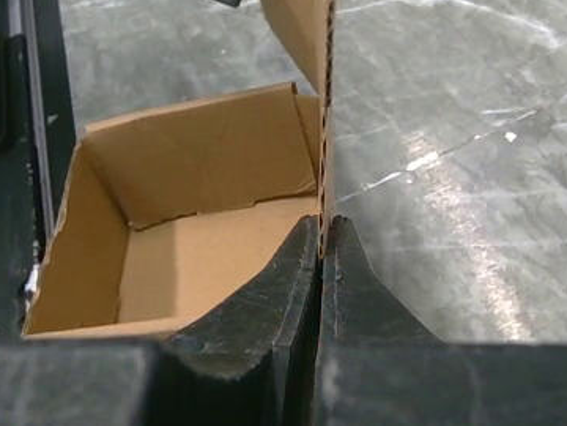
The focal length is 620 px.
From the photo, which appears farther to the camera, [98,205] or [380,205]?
[380,205]

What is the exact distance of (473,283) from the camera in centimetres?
30.7

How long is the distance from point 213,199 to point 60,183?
16.4 centimetres

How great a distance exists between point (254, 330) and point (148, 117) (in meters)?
0.217

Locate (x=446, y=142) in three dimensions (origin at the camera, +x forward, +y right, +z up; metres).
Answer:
(0.345, 0.093, 0.040)

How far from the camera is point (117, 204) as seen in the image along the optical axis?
12.29 inches

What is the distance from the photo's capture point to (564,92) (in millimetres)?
334

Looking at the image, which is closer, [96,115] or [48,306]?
[48,306]

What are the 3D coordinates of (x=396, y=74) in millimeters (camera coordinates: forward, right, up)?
(377, 70, 86)

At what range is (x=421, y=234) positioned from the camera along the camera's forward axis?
0.327 m

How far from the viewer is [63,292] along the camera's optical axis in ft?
0.864

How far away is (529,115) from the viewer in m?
0.335

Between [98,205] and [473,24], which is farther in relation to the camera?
[473,24]

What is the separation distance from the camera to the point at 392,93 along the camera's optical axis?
37.2cm

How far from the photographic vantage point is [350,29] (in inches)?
15.98

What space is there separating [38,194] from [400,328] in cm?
39.3

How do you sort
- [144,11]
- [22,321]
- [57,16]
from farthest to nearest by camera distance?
[57,16], [144,11], [22,321]

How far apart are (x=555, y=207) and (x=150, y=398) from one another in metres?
0.311

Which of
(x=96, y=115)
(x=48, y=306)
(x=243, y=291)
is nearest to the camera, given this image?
(x=243, y=291)

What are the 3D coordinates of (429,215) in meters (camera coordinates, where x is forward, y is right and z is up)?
(0.330, 0.079, -0.001)

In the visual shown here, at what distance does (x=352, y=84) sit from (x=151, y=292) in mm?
179

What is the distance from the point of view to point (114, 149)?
0.961 ft

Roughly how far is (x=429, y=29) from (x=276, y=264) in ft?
1.036
